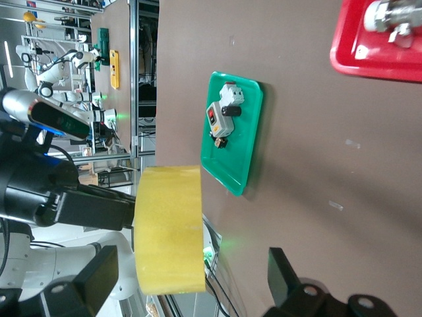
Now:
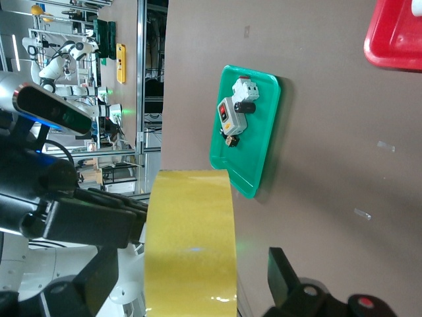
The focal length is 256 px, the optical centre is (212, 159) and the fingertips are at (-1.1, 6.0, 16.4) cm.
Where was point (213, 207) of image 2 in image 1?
[192, 195]
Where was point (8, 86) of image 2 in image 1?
[24, 102]
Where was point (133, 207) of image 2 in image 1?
[126, 198]
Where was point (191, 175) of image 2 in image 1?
[175, 168]
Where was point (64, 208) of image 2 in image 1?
[71, 198]
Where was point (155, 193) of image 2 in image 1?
[143, 184]
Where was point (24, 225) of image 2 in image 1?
[37, 214]
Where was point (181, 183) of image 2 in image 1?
[165, 175]
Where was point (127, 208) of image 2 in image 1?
[122, 199]
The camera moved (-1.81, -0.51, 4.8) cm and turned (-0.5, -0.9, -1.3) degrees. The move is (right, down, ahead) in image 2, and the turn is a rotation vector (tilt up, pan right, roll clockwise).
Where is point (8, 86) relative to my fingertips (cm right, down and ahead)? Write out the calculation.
Match in image 1: (24, 102)
Lens distortion: small
With the camera's turn undone = (24, 102) rotated by (0.5, 0.9, 1.3) degrees = (31, 96)
Shift in x = 31 - 8 = 23 px
Pixels from centre = 31 - 212 = -181 px
Depth = (focal length · move right - pixels from centre · move ahead) / shift = (256 · (-1.81) - (-181) · 4.8) / 23 = (-463.36 - (-868.8)) / 23 = 405.44 / 23 = 17.6 cm
Right of the camera ≈ -14.2 cm
Down from the camera ≈ -5.1 cm
Offset = (right, down, depth) - fingertips = (-14.2, -5.1, 17.6) - (-1.1, 6.0, 16.4) = (-13.1, -11.1, 1.2) cm
Would closing now pinch that exact spot? no
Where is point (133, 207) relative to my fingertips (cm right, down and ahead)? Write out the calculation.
Match in image 1: (126, 198)
Lens distortion: small
With the camera's turn undone = (126, 198) rotated by (0.5, 0.9, 1.3) degrees = (130, 194)
Shift in y = 194 - 207 = -13 px
Pixels from centre = 194 - 159 = 35 px
Depth = (focal length · move down - pixels from centre · move ahead) / shift = (256 · (-0.51) - 35 · 4.8) / (-13) = (-130.56 - 168) / (-13) = -298.56 / (-13) = 23.0 cm
Right of the camera = (x - centre x) · depth / focal length = (133 - 212) · 23.0 / 256 = -7.1 cm
Down from the camera = (y - centre y) · depth / focal length = (207 - 159) · 23.0 / 256 = 4.3 cm
Offset = (right, down, depth) - fingertips = (-7.1, 4.3, 23.0) - (-1.1, 6.0, 16.4) = (-6.0, -1.7, 6.6) cm
Would closing now pinch that exact spot? no
